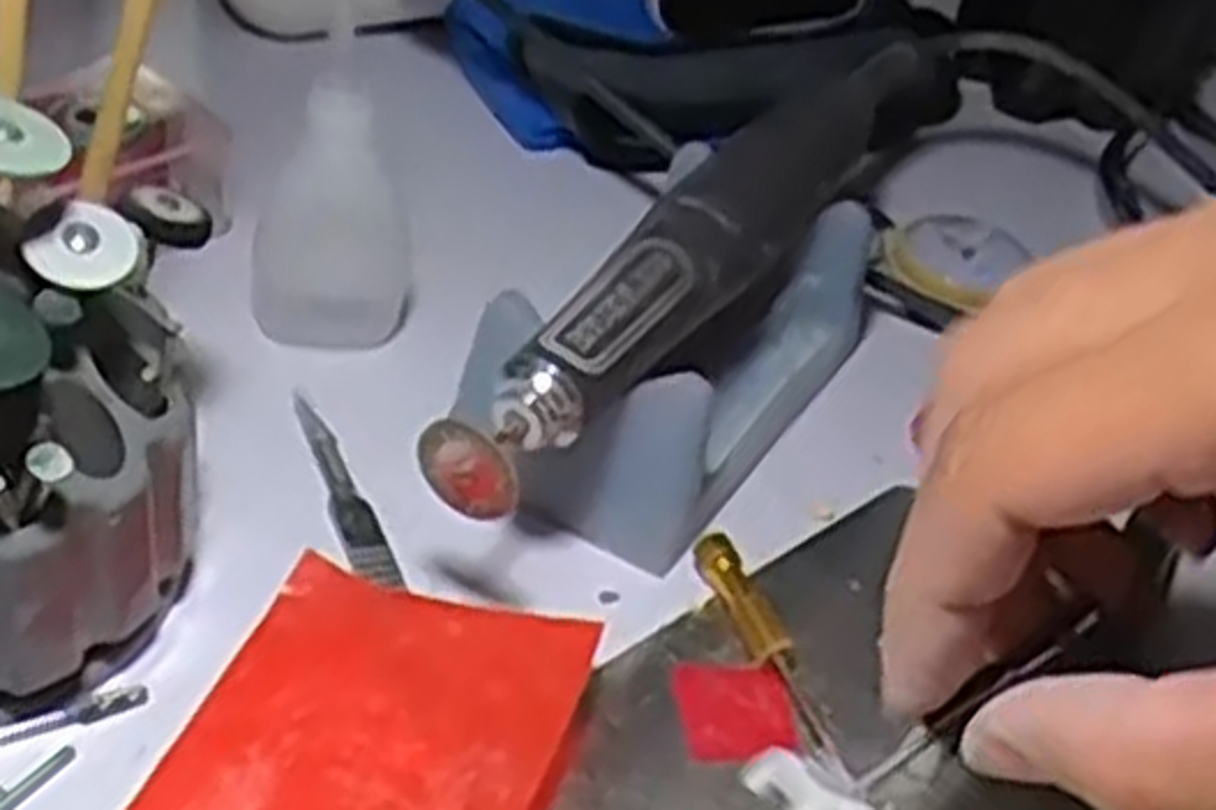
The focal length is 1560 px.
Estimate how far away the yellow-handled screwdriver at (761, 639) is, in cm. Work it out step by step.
Edge pixels: (703, 537), (847, 775)
Real size across the line of sight ≈ 5.6 cm
Size in pixels = sqrt((847 - 703)^2 + (775 - 537)^2) = 278 px
Distance = focal length * real size / size in pixels = 1560 * 5.6 / 278 = 31.4 cm
